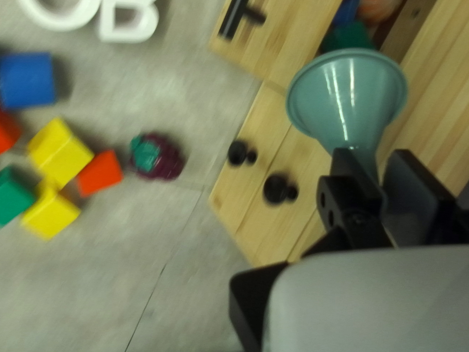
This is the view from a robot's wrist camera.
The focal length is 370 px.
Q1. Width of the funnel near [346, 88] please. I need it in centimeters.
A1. 4.7 cm.

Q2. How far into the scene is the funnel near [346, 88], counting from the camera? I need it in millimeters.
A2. 163 mm.

